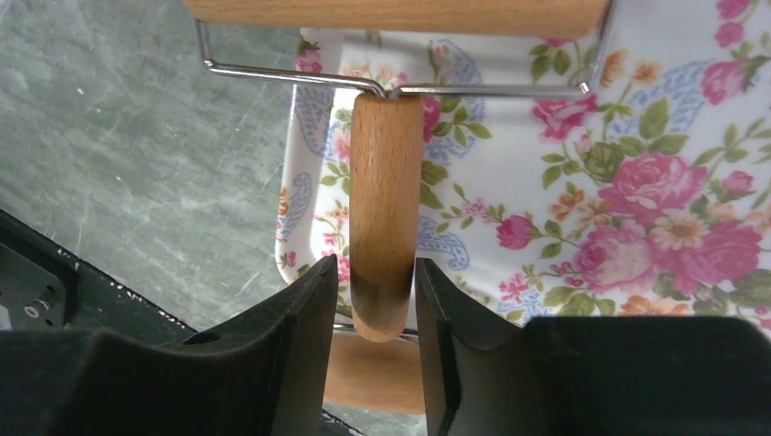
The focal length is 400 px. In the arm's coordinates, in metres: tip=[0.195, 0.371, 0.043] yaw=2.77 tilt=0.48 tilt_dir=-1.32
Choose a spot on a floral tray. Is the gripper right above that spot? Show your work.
Floral tray: pixel (595, 202)
Spot straight below the gripper: (377, 265)
Offset right in the picture ~ 0.075 m
Offset up in the picture ~ 0.023 m
Picture right, in the arm's axes = (cos(yaw), sin(yaw)) = (cos(2.77), sin(2.77)) = (-0.932, 0.363)
Picture up, in the arm's axes = (-sin(yaw), cos(yaw)) = (-0.363, -0.932)
Move = offset right * picture right + offset up * picture up = 0.075 * (-0.932, 0.363) + 0.023 * (-0.363, -0.932) = (-0.078, 0.006) m
Target = tip + move = (0.195, 0.371) + (-0.078, 0.006) = (0.117, 0.377) m
Distance to move = sqrt((-0.078)**2 + 0.006**2) = 0.078 m
Lined up (within 0.02 m)? 0.078 >= 0.02, so no
